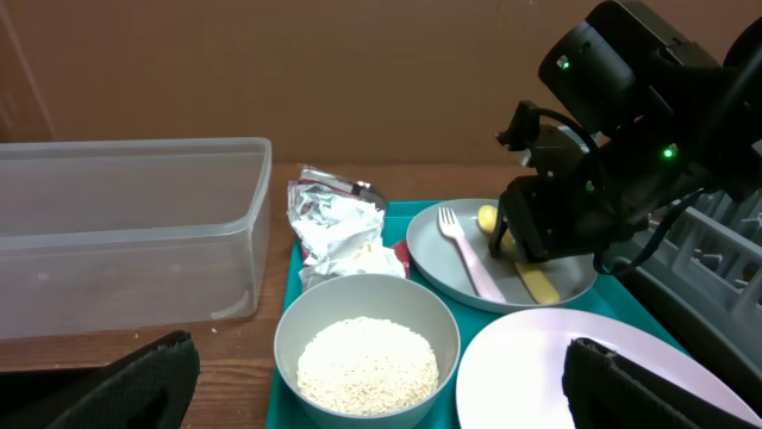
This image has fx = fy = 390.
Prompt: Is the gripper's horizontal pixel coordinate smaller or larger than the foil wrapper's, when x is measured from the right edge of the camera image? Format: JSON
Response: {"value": "smaller"}

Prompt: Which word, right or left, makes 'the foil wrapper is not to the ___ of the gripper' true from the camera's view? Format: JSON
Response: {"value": "right"}

